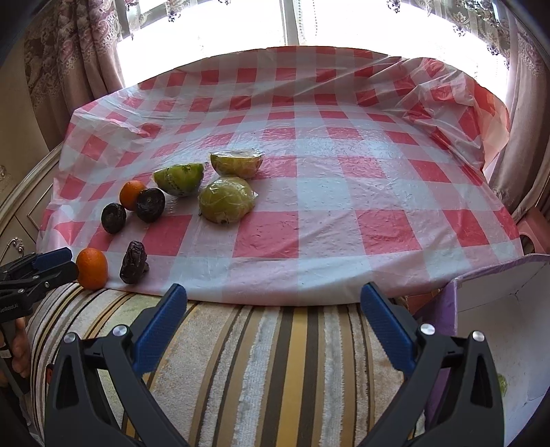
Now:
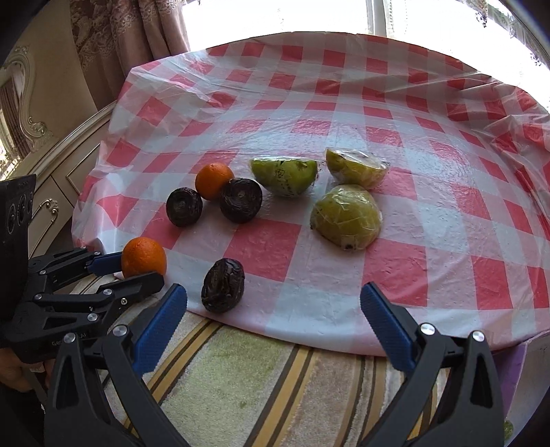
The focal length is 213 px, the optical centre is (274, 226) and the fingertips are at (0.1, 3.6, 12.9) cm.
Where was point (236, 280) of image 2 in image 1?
[136, 253]
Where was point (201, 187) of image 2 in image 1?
[123, 201]
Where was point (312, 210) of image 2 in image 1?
[198, 201]
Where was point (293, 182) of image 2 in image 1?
[180, 182]
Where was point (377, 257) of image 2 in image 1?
[249, 226]
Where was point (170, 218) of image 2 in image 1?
[105, 228]
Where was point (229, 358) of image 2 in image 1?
[134, 311]
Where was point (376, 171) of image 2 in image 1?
[244, 159]
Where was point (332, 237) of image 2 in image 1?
[211, 217]
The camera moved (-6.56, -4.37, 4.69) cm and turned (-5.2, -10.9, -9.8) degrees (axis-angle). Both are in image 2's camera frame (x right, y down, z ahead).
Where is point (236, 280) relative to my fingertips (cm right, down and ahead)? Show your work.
In image 1: (136, 253)
Lens distortion: noticeable, but triangulation still works here
Corrected for the turn = (136, 253) rotated by (5.2, 10.9, 9.8) degrees = (187, 214)
Shift in y = 214 − 280 = -66 px
Pixels from centre = 214 − 226 = -12 px
Depth = (focal length × move down − pixels from centre × move ahead) ÷ shift = (213 × (-4.37) − (-12) × 4.69) ÷ (-66) = (-930.81 − (-56.28)) ÷ (-66) = -874.53 ÷ (-66) = 13.3 cm
Right of the camera ≈ -2.5 cm
Down from the camera ≈ 3.5 cm
From the fingertips = (right, down, depth) − fingertips = (-2.5, 3.5, 13.3) − (0.1, 3.6, 12.9) = (-2.6, -0.1, 0.4) cm
If I closed now, would that point be between the fingertips? maybe
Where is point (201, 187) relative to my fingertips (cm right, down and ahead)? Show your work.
In image 1: (123, 201)
Lens distortion: too large to triangulate
Depth ≈ 19.9 cm
Right of the camera ≈ -7.2 cm
Down from the camera ≈ -3.8 cm
From the fingertips = (right, down, depth) − fingertips = (-7.2, -3.8, 19.9) − (0.1, 3.6, 12.9) = (-7.3, -7.4, 7.0) cm
If I closed now, would that point be between the fingertips? no
